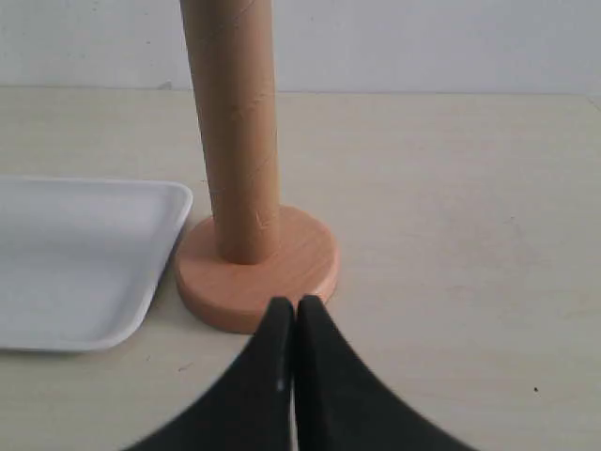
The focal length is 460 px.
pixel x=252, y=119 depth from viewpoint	275 millimetres
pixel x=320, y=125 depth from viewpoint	586 millimetres
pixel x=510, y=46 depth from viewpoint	618 millimetres
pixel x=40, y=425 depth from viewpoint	275 millimetres
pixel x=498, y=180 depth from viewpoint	481 millimetres
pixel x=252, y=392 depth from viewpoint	74 millimetres
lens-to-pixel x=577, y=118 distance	595 millimetres
